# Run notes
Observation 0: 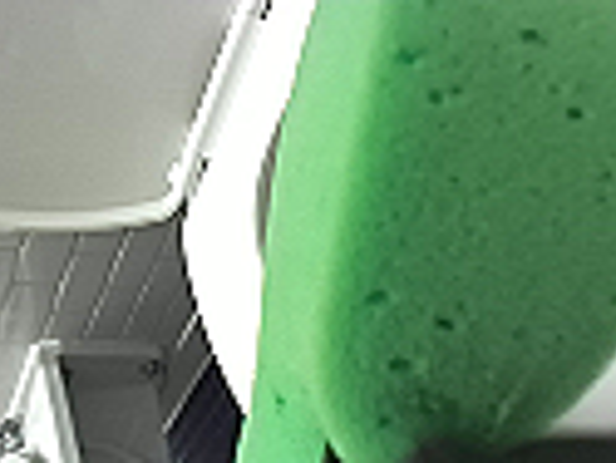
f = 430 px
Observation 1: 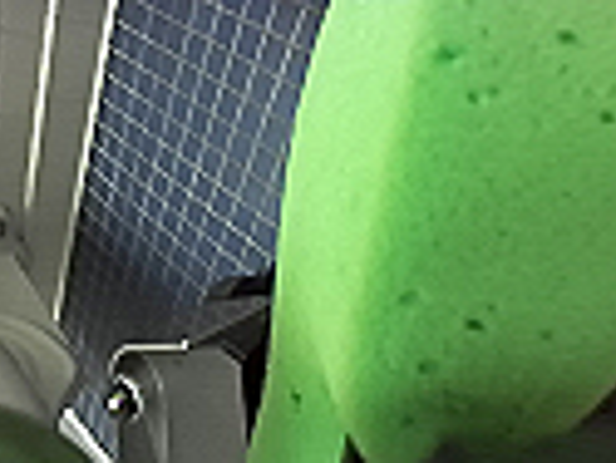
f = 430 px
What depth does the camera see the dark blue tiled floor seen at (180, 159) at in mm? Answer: about 787 millimetres
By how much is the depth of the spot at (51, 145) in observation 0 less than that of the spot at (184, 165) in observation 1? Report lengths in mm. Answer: 413 millimetres
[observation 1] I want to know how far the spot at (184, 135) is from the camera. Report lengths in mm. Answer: about 768 millimetres
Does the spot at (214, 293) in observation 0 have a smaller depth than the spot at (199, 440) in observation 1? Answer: yes
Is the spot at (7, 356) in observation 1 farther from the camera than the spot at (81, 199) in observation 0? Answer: yes
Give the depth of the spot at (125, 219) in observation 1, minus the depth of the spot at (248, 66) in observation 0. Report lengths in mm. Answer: 533 millimetres
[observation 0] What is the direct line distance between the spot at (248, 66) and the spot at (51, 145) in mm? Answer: about 185 millimetres
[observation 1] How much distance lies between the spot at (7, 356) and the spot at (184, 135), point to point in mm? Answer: about 472 millimetres
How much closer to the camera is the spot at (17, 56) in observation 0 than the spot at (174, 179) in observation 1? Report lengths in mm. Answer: 475 millimetres
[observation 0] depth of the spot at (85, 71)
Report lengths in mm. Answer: about 356 millimetres
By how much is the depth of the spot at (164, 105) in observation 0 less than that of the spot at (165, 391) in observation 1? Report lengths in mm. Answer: 67 millimetres
